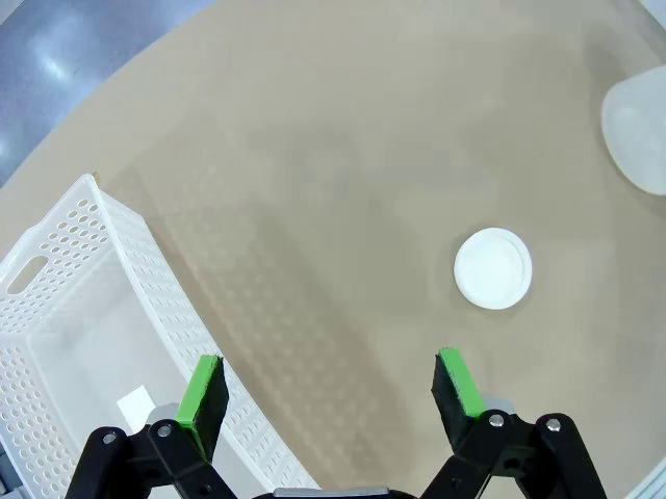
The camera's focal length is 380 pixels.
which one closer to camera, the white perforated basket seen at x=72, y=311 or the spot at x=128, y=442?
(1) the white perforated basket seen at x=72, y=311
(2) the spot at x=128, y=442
2
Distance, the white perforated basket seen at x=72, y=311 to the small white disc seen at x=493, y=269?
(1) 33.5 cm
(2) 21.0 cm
1
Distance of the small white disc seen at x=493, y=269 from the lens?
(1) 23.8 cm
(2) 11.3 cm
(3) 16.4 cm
1
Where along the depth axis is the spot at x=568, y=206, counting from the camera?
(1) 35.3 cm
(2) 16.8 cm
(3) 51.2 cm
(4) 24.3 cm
4
